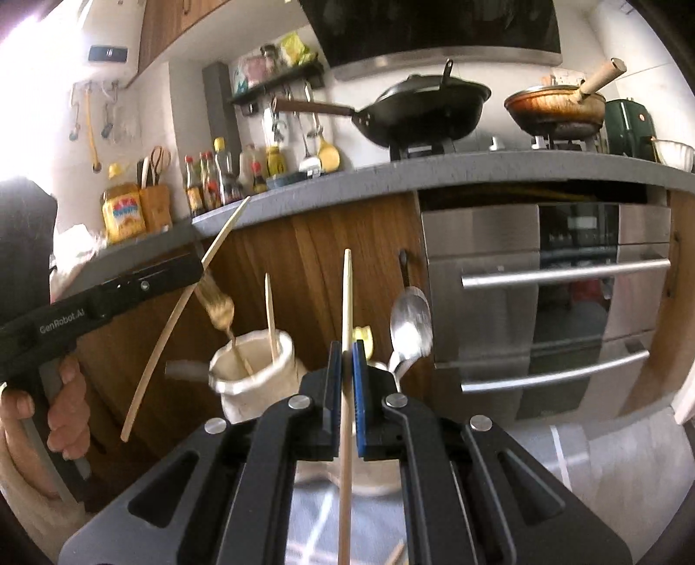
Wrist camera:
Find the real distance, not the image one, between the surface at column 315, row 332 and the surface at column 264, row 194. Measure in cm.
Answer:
Roughly 29.0 centimeters.
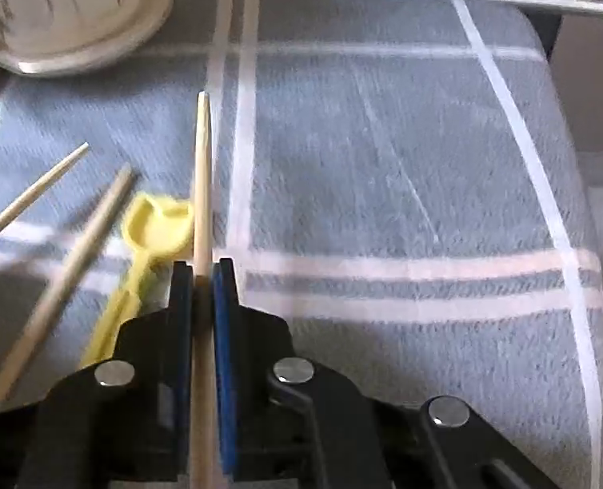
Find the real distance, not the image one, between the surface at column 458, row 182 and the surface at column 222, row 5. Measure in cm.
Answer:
Roughly 16.1 centimeters.
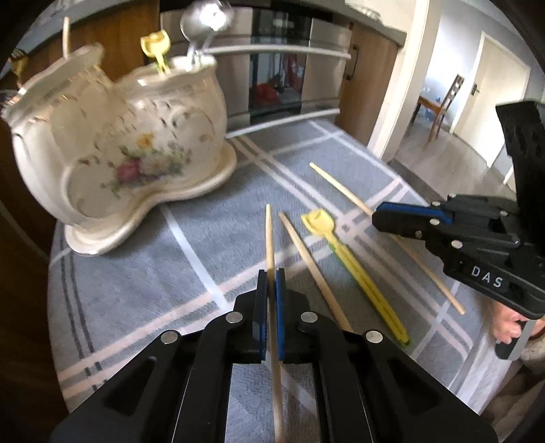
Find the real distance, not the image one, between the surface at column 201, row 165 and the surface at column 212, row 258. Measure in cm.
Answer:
Roughly 7.2 centimeters.
